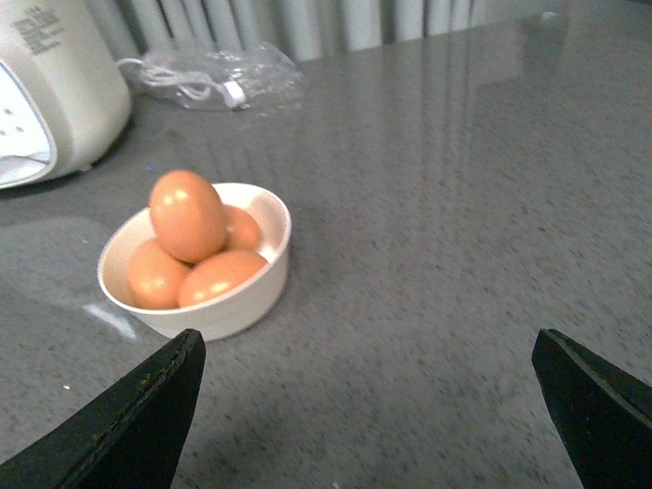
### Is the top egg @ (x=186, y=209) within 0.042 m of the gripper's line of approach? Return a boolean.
False

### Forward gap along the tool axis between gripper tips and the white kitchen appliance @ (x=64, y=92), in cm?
Roughly 32.4 cm

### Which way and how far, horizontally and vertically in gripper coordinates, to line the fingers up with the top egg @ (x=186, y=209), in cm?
Left: 8.6 cm, down: 2.3 cm

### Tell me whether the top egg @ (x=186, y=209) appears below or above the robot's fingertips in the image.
Above

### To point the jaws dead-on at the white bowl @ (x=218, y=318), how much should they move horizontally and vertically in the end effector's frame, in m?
Left: 0.067 m, down: 0.073 m

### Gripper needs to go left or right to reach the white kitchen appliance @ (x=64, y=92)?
Left

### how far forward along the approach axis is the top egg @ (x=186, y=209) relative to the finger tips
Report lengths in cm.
Roughly 13.0 cm

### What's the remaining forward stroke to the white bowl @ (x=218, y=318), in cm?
Roughly 9.7 cm

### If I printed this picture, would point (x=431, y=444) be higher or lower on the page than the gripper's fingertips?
Lower

